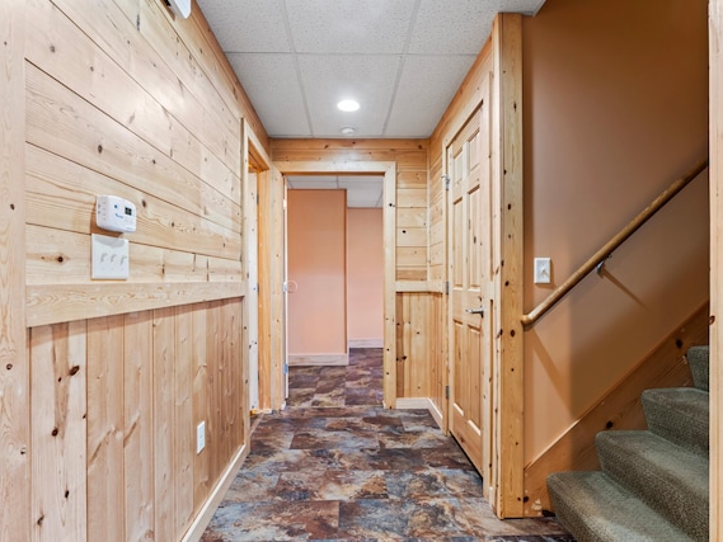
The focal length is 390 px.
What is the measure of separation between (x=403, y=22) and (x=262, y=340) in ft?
8.05

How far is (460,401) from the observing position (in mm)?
2580

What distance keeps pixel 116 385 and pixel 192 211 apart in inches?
30.1

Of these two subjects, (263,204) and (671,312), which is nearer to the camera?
(671,312)

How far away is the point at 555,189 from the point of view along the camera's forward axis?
1801 millimetres

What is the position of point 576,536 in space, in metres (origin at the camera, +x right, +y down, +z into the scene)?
(0.84, 1.04, 1.56)

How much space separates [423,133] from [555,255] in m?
1.80

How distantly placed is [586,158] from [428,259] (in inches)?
64.6

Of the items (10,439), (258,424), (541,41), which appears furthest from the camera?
(258,424)

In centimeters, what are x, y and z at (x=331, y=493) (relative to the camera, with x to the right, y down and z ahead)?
(-16, 113, 201)

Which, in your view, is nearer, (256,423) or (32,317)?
(32,317)

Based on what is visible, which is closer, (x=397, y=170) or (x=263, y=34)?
(x=263, y=34)

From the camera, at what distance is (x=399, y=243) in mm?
3328

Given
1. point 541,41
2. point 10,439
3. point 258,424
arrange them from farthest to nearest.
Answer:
point 258,424, point 541,41, point 10,439

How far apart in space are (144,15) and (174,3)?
20 cm

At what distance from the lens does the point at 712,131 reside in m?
0.77

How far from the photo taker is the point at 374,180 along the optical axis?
4.70m

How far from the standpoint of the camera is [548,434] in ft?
5.92

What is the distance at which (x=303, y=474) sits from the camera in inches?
87.1

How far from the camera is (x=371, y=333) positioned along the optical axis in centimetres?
634

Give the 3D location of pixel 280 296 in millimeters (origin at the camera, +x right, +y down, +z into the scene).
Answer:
(-677, 211, 3276)

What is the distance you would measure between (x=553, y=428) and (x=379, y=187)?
3.75m

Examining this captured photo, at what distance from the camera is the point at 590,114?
1.81 metres
